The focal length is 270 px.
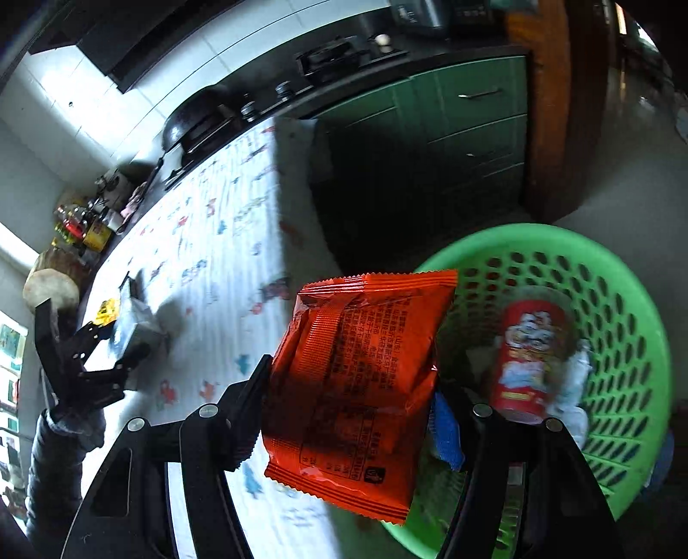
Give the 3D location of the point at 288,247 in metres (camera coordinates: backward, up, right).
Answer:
(-0.251, 0.044, -0.053)

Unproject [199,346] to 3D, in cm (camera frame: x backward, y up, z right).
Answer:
(-23.3, -5.3, -14.2)

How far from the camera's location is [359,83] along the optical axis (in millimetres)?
448

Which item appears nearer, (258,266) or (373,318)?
(373,318)

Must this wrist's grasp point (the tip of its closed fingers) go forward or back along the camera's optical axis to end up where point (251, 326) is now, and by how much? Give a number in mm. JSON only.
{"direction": "forward", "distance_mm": 87}

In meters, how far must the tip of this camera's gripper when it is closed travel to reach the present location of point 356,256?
0.852

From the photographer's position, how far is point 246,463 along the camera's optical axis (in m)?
0.162

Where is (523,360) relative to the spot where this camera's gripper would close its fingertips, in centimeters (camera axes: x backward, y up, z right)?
(-5.2, -2.1, 15.3)

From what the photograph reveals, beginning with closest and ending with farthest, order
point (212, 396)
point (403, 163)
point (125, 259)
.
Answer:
1. point (212, 396)
2. point (125, 259)
3. point (403, 163)

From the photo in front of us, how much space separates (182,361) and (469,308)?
0.990 ft

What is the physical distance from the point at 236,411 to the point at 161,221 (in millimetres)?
520

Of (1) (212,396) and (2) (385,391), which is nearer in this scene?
(2) (385,391)

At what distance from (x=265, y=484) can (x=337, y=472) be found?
11.6cm

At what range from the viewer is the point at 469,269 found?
198 millimetres

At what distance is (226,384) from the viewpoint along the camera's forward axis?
20.1 cm

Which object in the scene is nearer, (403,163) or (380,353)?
(380,353)

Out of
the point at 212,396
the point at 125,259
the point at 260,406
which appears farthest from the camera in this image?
the point at 125,259

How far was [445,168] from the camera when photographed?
2.276 ft

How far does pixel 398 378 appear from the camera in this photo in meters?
0.100

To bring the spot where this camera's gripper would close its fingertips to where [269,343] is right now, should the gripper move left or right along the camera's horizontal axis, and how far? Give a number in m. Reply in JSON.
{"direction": "left", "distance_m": 0.059}

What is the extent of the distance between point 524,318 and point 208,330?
301 mm

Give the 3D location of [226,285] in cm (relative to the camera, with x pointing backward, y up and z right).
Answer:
(-25.2, 0.7, -11.8)

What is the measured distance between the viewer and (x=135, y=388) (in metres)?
0.252

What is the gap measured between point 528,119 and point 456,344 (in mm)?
849

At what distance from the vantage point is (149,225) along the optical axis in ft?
1.532

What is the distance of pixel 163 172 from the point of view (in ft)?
2.319

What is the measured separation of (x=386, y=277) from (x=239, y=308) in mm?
161
